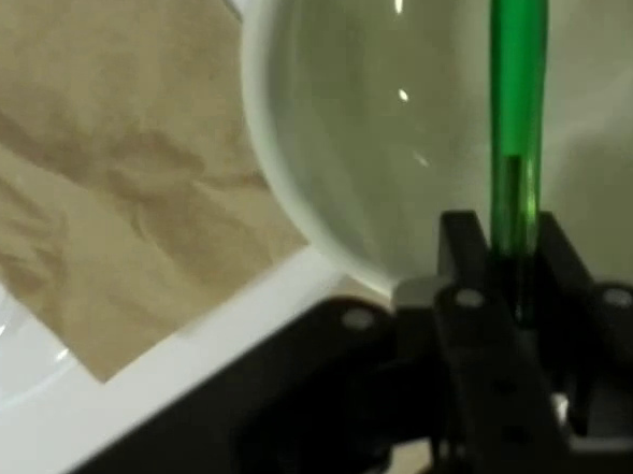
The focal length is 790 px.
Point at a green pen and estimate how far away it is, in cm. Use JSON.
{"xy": [519, 4], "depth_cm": 14.9}
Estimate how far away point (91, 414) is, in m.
0.303
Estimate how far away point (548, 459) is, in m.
0.084
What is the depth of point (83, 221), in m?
0.226
